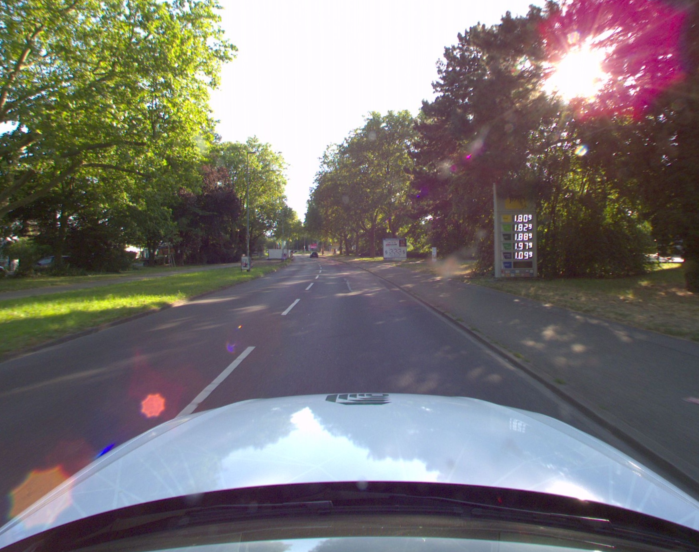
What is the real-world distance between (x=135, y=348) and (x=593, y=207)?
13.9m

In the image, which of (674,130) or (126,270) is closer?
(674,130)

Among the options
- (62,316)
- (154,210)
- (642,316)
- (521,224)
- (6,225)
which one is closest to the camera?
(642,316)

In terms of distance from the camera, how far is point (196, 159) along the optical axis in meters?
19.6

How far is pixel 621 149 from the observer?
13.6 metres

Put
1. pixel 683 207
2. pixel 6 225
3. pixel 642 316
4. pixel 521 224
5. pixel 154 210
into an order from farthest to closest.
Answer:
pixel 154 210
pixel 6 225
pixel 521 224
pixel 683 207
pixel 642 316

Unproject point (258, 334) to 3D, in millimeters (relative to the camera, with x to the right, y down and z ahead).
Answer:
(-1644, 1040, 7160)

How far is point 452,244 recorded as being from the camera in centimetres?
4277

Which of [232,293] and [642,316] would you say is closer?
[642,316]

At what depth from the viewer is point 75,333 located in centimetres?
764

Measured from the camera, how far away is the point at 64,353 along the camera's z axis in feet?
20.8

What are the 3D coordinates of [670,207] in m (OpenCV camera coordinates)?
(8.59, -1.81, 10.18)

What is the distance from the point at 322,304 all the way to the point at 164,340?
4.96 m

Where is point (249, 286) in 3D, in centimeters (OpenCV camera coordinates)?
(-472, 45, 1846)

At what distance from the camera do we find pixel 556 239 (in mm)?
16079

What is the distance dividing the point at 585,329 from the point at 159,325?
8.55 m

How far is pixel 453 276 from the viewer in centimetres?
2105

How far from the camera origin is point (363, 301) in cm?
1158

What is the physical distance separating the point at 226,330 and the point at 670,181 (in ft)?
38.3

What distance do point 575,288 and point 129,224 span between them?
29438mm

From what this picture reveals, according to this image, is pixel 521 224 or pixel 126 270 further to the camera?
pixel 126 270

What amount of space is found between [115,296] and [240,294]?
4.02 m

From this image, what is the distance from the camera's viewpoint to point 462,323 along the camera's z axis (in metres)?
8.02
